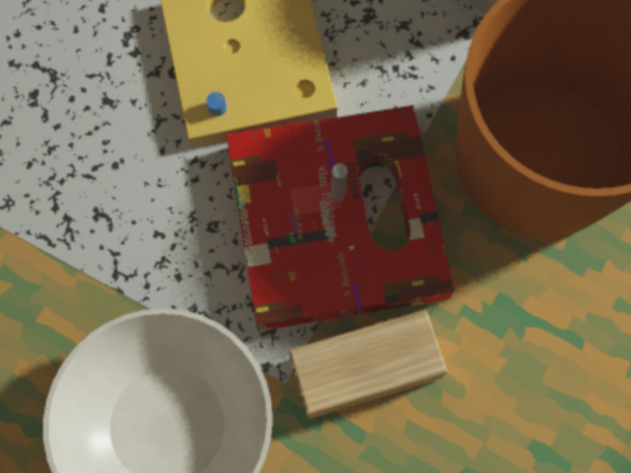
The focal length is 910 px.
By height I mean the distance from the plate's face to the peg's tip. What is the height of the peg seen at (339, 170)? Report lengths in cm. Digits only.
4.1
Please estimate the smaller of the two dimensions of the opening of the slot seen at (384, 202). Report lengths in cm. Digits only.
2.5
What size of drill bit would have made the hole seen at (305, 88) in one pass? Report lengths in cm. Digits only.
1.3
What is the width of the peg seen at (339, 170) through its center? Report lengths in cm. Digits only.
0.9
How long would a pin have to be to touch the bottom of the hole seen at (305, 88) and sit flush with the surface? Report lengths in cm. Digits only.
0.6
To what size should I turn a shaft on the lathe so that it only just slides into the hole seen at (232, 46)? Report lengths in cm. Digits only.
1.1
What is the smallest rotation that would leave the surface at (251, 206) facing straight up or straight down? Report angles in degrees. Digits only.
0
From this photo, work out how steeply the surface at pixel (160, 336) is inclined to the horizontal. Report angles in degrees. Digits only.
50
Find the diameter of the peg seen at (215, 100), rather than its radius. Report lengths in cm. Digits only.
1.2
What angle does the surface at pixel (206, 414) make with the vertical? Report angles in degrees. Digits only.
90
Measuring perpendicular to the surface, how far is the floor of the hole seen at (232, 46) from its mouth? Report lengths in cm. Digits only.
0.4
